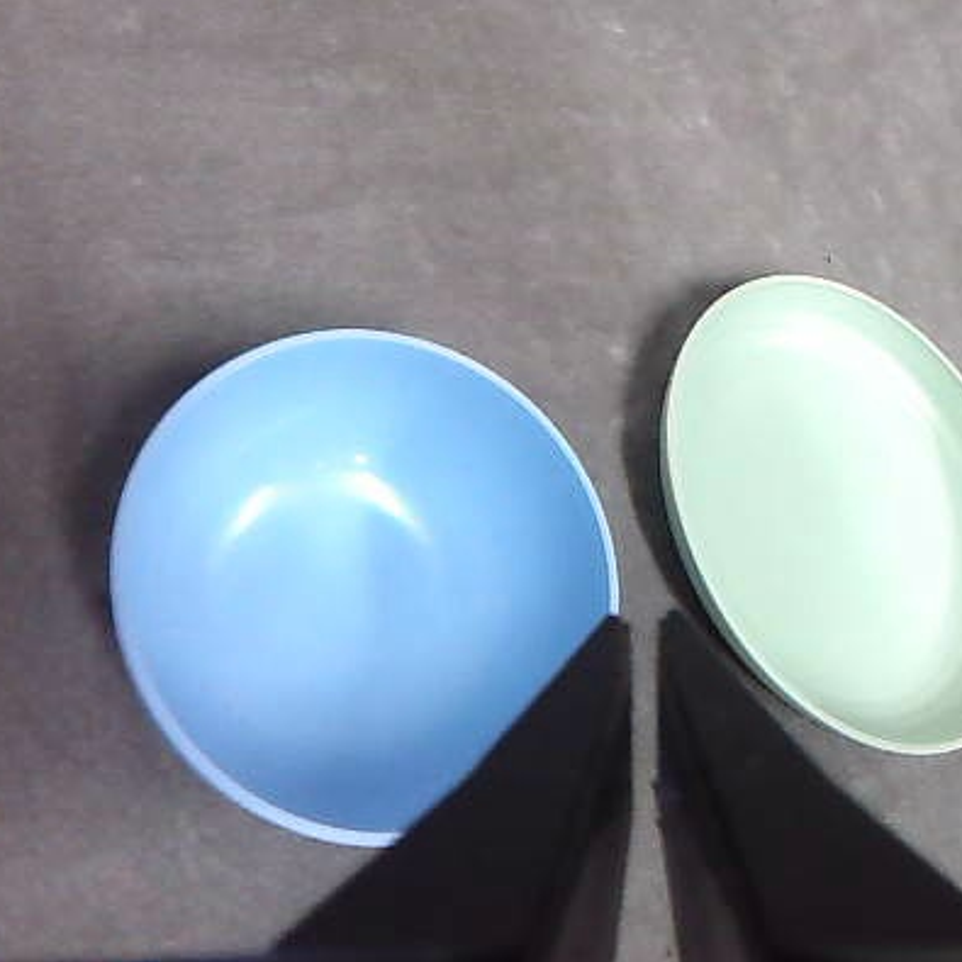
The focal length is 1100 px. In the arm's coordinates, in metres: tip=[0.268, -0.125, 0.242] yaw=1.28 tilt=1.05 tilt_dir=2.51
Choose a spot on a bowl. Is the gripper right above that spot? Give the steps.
Bowl: pixel (361, 556)
Spot straight below the gripper: (207, 924)
Gap right in the picture ≈ 0.020 m
Gap up in the picture ≈ 0.101 m
Picture right, in the arm's axes = (cos(yaw), sin(yaw)) = (cos(1.28), sin(1.28)) = (0.287, 0.958)
Picture up, in the arm's axes = (-sin(yaw), cos(yaw)) = (-0.958, 0.287)
Move = gap right * picture right + gap up * picture up = 0.020 * (0.287, 0.958) + 0.101 * (-0.958, 0.287) = (-0.091, 0.048) m
New position = tip + move = (0.268, -0.125) + (-0.091, 0.048) = (0.177, -0.077) m
Length of the move = sqrt((-0.091)^2 + 0.048^2) = 0.103 m
Lined up (within 0.02 m)? 0.103 >= 0.02, so no
